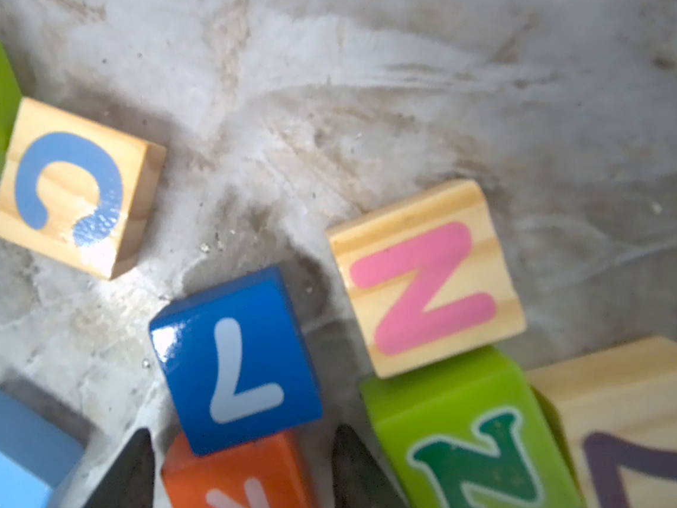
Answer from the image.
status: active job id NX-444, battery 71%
Prompt: How far is point (71, 320) located from point (119, 174) (mm)? No need to be exact. Return JSON.
Response: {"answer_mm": 42}

Prompt: How far is point (483, 252) from the green block @ (471, 460) (mm)? No need to be exact. Return JSON.
Response: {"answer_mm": 37}

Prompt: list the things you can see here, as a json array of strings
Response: ["natural block with a blue letter", "natural block with a pink letter", "dark blue block with a white letter", "orange block with a white marking", "green block with a letter n", "natural block with a dark purple marking", "light blue block", "green object at the left edge", "dark gripper fingers", "mottled grey surface"]

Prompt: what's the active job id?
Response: the active job id is NX-444.

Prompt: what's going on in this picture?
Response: dark gripper fingers are at an orange block among several colourful letter blocks on a mottled grey surface.

Prompt: Tell me how far into the scene the green block @ (471, 460) sits, measured from the camera. Answer in mm. No need to be exact. Return JSON.
Response: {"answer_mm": 86}

Prompt: Find which of point (119, 174) and point (632, 73) lies farther from the camera. Return JSON.
Response: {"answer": "point (632, 73)"}

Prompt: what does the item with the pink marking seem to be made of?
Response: it looks like it's made of light wood.

